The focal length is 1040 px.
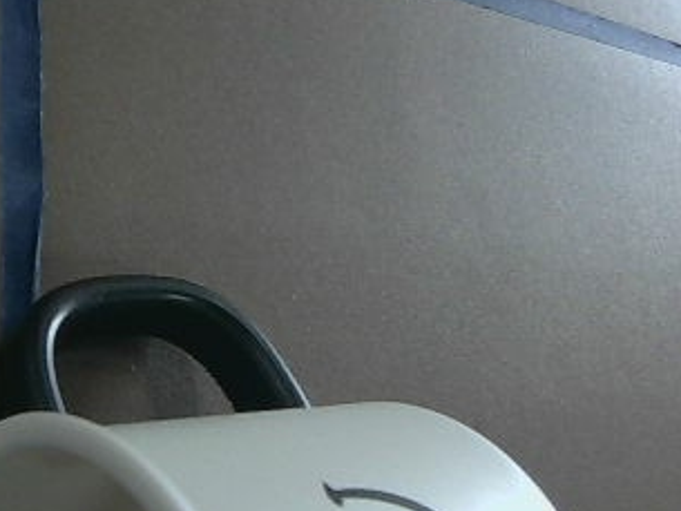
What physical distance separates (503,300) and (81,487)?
180 millimetres

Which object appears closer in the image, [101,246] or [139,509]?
[139,509]

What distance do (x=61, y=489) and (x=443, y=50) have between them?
0.625 feet

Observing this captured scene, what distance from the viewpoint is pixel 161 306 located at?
0.22m

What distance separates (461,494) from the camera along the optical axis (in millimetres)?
170

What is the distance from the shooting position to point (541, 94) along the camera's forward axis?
1.138 ft

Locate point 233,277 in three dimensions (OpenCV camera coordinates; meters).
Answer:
(-0.025, 0.005, 0.244)

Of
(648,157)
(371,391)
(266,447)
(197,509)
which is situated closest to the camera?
(197,509)

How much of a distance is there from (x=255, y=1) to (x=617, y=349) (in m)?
0.18

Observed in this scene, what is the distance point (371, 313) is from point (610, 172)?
13.8cm

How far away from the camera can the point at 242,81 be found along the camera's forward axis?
0.25 meters

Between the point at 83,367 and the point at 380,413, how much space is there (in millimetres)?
66

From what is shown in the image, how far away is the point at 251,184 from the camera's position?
9.86 inches

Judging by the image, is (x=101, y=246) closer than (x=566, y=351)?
Yes

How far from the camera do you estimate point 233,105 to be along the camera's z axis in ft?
0.82

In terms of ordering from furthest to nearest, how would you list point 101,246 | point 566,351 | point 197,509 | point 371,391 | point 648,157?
1. point 648,157
2. point 566,351
3. point 371,391
4. point 101,246
5. point 197,509

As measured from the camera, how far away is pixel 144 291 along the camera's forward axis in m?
0.21

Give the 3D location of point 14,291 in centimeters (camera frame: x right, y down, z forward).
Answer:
(-6.4, 0.7, 20.4)

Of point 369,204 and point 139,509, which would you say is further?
point 369,204

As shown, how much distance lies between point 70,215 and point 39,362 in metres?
0.04

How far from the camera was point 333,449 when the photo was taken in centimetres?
16.3

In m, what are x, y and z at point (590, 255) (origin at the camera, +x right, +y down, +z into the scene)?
(0.084, 0.000, 0.357)

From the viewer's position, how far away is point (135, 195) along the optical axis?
226mm
